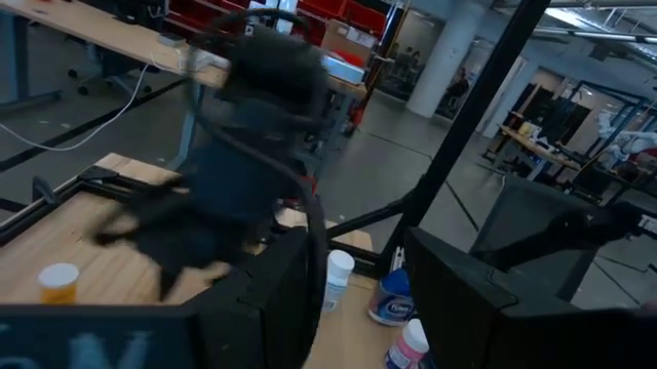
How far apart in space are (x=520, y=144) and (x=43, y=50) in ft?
19.514

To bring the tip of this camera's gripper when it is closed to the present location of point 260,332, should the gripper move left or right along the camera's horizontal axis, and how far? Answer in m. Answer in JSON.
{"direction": "left", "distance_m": 0.022}

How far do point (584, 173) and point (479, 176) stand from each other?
1331 mm

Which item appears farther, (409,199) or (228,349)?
(409,199)

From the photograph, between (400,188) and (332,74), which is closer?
(332,74)

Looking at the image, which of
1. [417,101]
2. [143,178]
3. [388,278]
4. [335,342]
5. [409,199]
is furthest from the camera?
[417,101]

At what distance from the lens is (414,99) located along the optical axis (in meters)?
5.988

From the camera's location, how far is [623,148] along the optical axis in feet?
13.184

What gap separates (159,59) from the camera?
7.059 feet

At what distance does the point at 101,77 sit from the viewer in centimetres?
357.0

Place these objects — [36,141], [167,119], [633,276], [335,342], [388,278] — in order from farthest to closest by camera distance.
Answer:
1. [633,276]
2. [167,119]
3. [36,141]
4. [388,278]
5. [335,342]

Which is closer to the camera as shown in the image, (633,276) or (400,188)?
(400,188)

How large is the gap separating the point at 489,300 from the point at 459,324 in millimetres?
13

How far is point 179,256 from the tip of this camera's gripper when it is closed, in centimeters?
19.3

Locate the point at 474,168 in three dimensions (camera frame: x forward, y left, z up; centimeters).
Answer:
(536.2, -232.9, 30.7)

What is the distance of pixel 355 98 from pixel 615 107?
440.4 centimetres

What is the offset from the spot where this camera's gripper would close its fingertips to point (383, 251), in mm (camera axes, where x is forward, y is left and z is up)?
(738, -124, -144)

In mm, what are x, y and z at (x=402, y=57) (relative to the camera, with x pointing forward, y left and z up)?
(5895, -1283, 2309)

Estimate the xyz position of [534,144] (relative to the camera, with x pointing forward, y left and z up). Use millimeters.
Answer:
(4283, -2642, 566)

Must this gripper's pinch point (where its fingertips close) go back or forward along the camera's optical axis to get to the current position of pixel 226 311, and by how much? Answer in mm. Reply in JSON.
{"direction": "back", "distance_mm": 53}

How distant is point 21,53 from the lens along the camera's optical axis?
254.2 centimetres

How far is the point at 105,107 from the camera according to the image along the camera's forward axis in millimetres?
3138

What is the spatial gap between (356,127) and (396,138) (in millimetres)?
719

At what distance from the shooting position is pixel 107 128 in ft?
9.170

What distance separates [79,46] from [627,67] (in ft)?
24.591

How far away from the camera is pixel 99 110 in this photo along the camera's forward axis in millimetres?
3033

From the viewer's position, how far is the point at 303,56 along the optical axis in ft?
0.890
